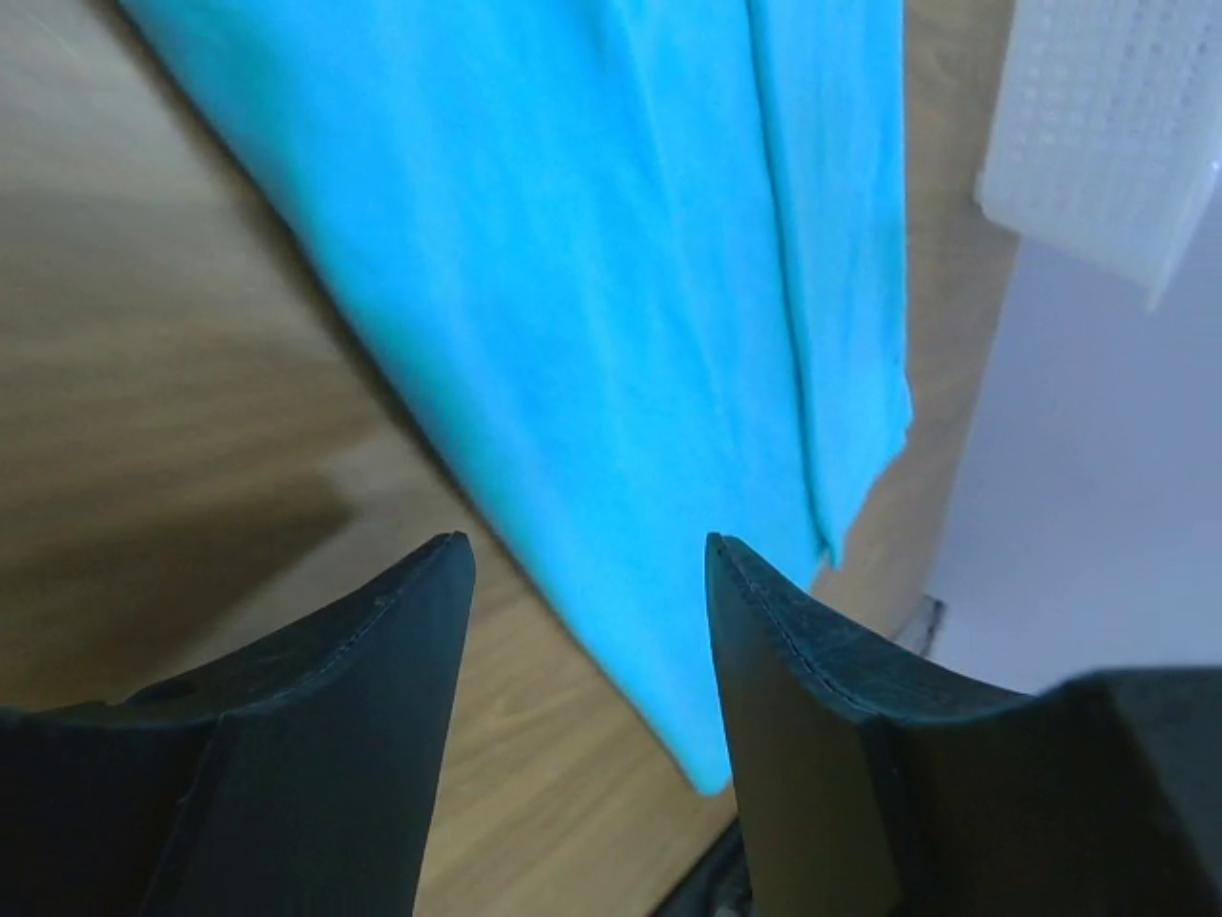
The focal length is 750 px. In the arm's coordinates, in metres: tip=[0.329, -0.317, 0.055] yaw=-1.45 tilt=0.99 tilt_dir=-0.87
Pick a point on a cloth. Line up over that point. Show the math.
Cloth: pixel (600, 224)
Spot straight below the gripper: (454, 497)
Offset right in the image ≈ 0.046 m
Offset up in the image ≈ 0.057 m
Image right, in the arm's axes = (cos(yaw), sin(yaw)) = (cos(-1.45), sin(-1.45)) = (0.121, -0.993)
Image up, in the arm's axes = (-sin(yaw), cos(yaw)) = (0.993, 0.121)
Move = offset right × image right + offset up × image up = 0.046 × (0.121, -0.993) + 0.057 × (0.993, 0.121) = (0.062, -0.039) m
New position = tip + move = (0.329, -0.317) + (0.062, -0.039) = (0.391, -0.356) m
Length of the move = √(0.062² + (-0.039)²) = 0.073 m
Lined up before moving (within 0.02 m)? 0.073 ≥ 0.02, so no
